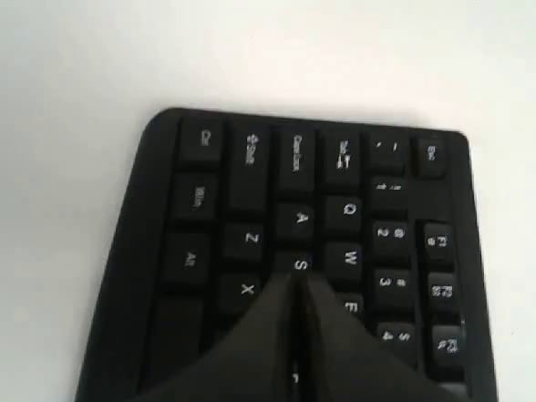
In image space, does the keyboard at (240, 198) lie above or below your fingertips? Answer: Above
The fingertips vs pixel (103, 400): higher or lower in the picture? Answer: Higher
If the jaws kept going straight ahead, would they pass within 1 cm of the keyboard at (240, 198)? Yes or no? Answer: No
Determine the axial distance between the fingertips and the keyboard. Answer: 6.1 cm
